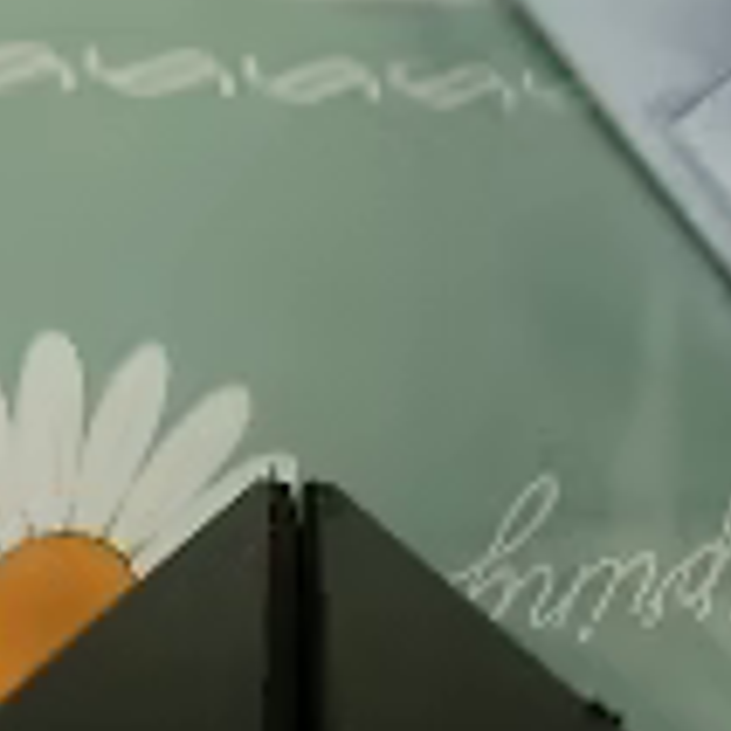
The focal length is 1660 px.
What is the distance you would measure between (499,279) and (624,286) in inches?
1.37

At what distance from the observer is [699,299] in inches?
15.85

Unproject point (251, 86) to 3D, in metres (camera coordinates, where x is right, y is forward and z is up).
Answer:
(-0.024, 0.340, 0.058)

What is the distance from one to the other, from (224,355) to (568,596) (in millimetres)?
108

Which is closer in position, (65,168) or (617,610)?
(65,168)

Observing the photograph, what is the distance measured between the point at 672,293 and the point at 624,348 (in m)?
0.019

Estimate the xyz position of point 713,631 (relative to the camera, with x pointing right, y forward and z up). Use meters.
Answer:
(0.086, 0.416, -0.066)

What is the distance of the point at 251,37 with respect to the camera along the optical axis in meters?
0.339

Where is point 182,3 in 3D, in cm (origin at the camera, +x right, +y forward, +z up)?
(-3.7, 33.1, 7.3)

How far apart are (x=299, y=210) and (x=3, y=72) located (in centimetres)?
6.9

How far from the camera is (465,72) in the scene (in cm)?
36.4

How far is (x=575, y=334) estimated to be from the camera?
1.266 feet

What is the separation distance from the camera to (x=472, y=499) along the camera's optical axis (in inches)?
14.87

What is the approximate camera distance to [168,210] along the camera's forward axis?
0.335 metres

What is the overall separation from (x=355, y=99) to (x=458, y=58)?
0.027 metres

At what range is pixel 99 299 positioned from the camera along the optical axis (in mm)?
330

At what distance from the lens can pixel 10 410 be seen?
1.062ft

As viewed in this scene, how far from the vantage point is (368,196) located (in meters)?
0.356

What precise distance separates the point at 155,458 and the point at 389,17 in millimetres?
107
